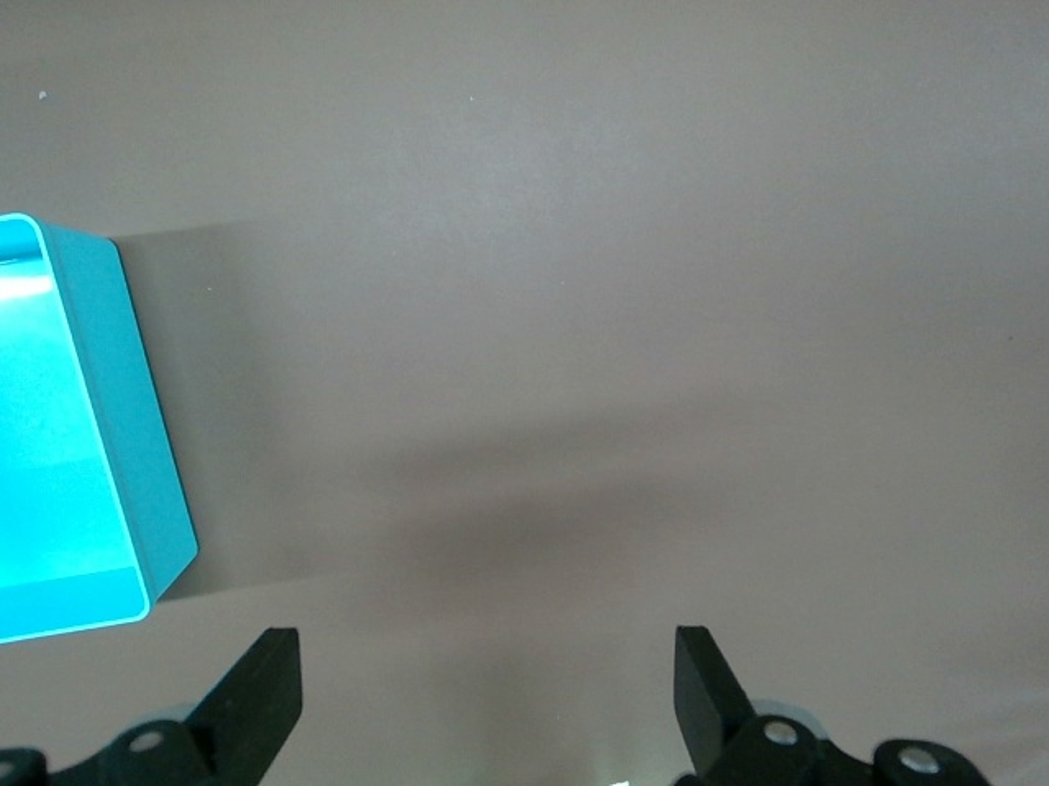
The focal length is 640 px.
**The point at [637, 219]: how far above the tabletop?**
0.0 centimetres.

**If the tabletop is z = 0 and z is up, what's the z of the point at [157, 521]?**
5.8 centimetres.

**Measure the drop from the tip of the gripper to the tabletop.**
43.0 centimetres.

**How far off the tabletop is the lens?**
57.9 centimetres.

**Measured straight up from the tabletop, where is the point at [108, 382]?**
7.5 centimetres.

